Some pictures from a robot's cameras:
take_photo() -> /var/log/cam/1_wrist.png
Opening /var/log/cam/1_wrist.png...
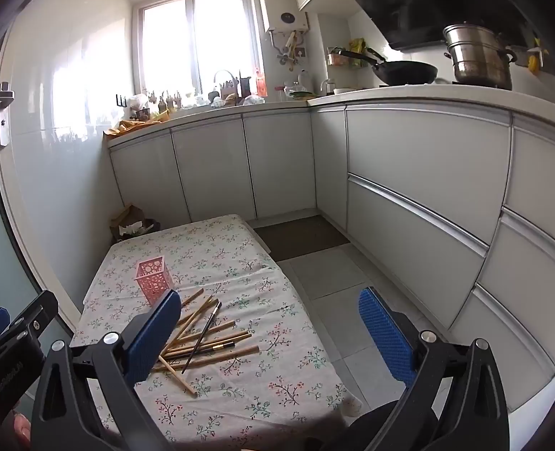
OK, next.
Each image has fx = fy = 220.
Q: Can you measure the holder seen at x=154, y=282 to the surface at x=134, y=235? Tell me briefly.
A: Roughly 590 millimeters.
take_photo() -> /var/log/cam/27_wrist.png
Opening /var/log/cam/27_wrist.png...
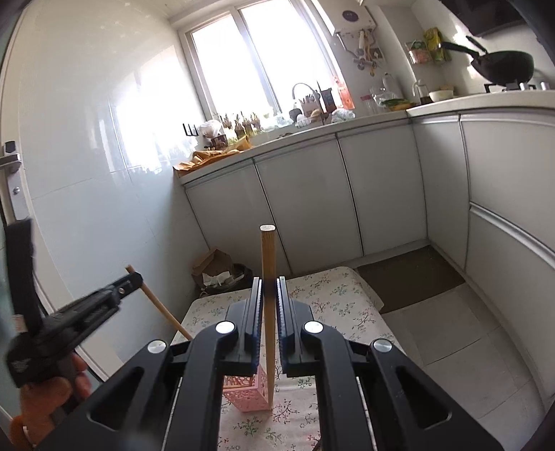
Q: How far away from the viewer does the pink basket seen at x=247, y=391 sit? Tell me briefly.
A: The pink basket seen at x=247, y=391 sits about 290 millimeters away.
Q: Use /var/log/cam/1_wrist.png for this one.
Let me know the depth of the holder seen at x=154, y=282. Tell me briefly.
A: Maybe 426 millimeters.
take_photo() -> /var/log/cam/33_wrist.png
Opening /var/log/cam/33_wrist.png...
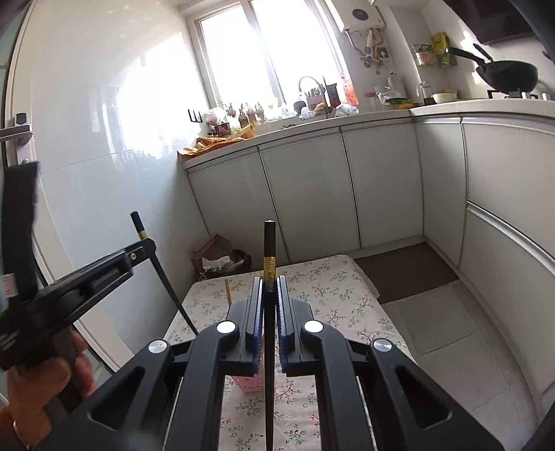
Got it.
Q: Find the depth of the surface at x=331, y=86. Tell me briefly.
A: It's 1279 millimeters away.
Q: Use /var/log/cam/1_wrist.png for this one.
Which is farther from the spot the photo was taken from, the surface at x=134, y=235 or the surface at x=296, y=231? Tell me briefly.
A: It's the surface at x=296, y=231.
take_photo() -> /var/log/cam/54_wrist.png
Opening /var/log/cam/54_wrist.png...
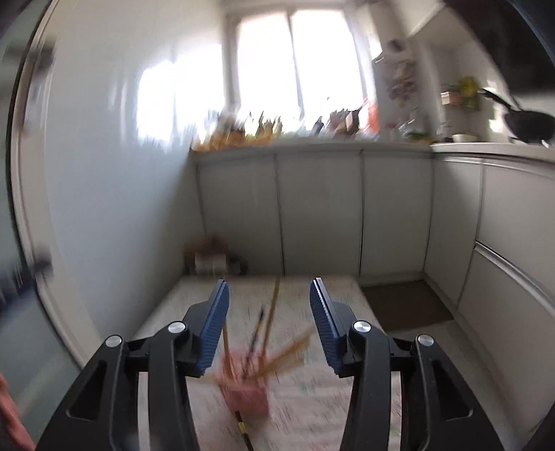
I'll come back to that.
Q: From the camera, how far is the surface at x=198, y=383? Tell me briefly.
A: Somewhere near 324 millimeters.
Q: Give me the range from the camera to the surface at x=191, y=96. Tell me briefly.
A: Approximately 929 millimeters.
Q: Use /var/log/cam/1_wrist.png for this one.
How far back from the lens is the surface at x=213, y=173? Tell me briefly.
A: That's 1168 millimeters.
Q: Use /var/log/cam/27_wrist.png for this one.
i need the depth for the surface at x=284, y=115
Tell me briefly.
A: Looks like 1439 millimeters.
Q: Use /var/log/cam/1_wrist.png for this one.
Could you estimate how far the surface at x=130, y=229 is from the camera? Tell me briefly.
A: Around 861 millimeters.
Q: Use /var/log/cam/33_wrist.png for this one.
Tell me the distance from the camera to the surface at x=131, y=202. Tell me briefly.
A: It's about 647 millimeters away.
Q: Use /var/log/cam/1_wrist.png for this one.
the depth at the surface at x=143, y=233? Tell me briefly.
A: Depth: 907 millimeters.
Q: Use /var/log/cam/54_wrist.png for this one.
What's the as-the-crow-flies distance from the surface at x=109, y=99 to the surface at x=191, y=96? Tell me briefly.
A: 584 millimeters or so.
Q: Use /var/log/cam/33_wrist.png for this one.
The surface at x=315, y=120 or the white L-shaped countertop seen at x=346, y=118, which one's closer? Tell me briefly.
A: The white L-shaped countertop seen at x=346, y=118, it seems.
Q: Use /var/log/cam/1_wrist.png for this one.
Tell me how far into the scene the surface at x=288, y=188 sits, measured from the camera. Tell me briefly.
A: The surface at x=288, y=188 sits about 1332 millimeters away.
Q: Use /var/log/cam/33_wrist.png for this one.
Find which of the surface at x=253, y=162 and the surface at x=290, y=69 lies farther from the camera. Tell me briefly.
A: Farther: the surface at x=290, y=69
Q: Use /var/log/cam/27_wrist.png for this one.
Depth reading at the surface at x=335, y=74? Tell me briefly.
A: Estimated at 1290 millimeters.
